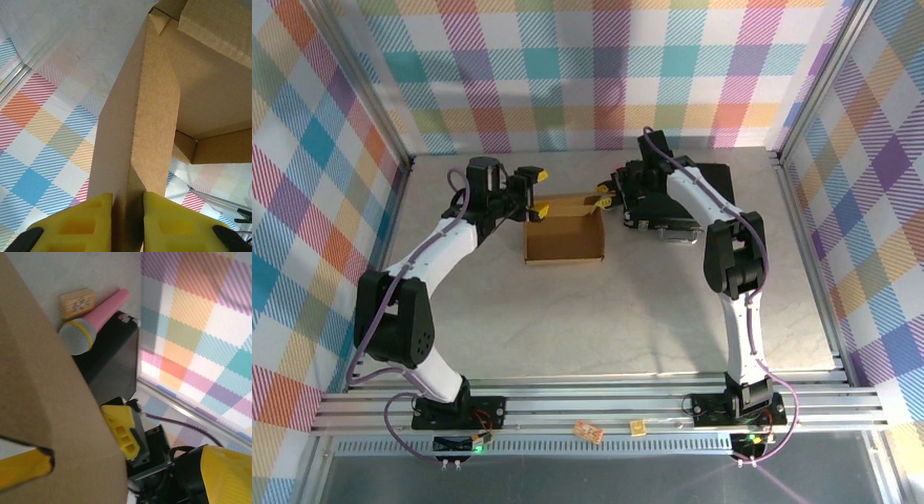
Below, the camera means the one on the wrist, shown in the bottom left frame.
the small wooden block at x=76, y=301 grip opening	3.3 centimeters.
